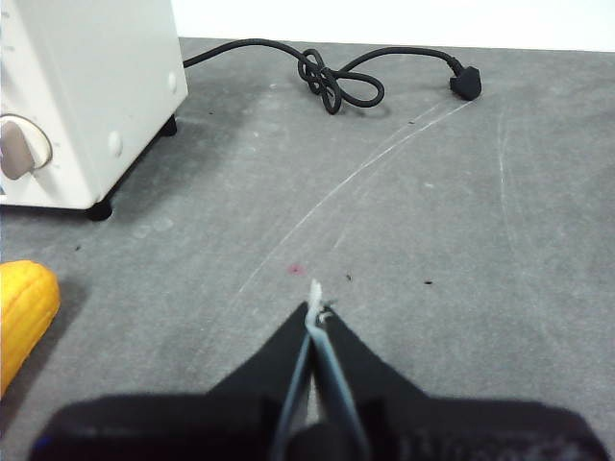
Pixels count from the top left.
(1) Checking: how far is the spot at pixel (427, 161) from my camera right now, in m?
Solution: 0.403 meters
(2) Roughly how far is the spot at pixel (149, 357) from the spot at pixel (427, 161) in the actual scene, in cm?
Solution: 28.8 centimeters
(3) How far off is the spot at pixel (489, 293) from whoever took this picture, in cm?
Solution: 27.5 centimeters
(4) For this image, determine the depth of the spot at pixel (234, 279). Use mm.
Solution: 285 millimeters
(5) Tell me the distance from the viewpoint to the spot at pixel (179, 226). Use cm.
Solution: 32.8 centimeters
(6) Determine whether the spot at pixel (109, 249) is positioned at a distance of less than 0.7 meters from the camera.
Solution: yes
